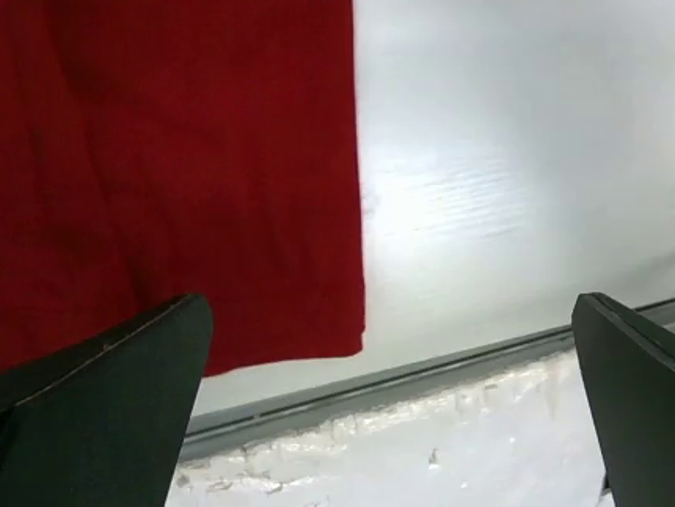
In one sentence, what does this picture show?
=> It shows a red cloth on a glossy white surface, seen between the two dark fingers of a gripper.
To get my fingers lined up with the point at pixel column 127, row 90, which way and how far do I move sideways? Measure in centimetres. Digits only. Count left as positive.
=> +9.4
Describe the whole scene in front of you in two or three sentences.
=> A piece of dark red fabric lies on a smooth, shiny white surface, covering the upper left of the view. Below it, a grey strip runs along the edge of the surface, with a rough, worn white area beyond. Two dark gripper fingers reach in from the lower left and lower right.
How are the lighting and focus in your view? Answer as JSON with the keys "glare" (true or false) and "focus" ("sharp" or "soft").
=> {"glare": true, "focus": "soft"}
